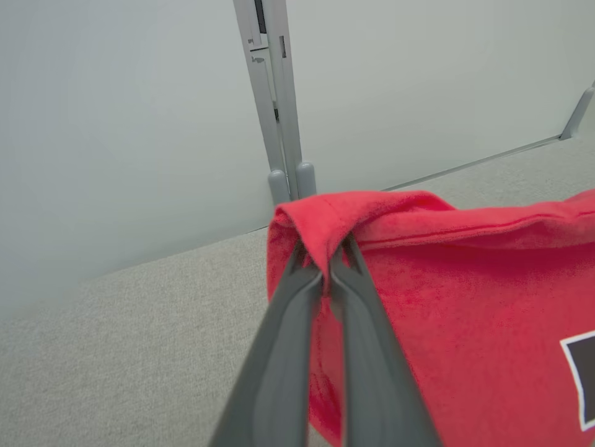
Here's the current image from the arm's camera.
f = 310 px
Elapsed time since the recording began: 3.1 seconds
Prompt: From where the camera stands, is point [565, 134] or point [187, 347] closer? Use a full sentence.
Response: Between point [565, 134] and point [187, 347], the one more in the foreground is point [187, 347].

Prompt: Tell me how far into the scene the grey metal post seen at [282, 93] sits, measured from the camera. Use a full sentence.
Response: The distance between the lens and the grey metal post seen at [282, 93] is 55.3 centimeters.

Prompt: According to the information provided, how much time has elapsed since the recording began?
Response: The elapsed time since the recording began is 3.1 seconds.

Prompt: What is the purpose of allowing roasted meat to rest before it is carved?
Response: Resting roasted meat helps it retain its juices when it is carved.

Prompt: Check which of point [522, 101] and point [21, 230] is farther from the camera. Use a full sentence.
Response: Between point [522, 101] and point [21, 230], the greater distance from the camera belongs to point [522, 101].

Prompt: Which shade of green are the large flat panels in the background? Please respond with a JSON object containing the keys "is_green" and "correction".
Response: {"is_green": false, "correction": "The large flat panels in the background are not green; they are a pale off-white or light grey."}

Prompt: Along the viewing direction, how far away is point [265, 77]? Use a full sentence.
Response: The camera sees point [265, 77] at a depth of 52.6 centimeters.

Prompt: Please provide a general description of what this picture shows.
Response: A gripper is pinching a piece of red fabric above a speckled grey surface, with pale panels and grey metal posts behind it.

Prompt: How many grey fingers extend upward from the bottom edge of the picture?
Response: Two grey fingers extend upward from the bottom edge.

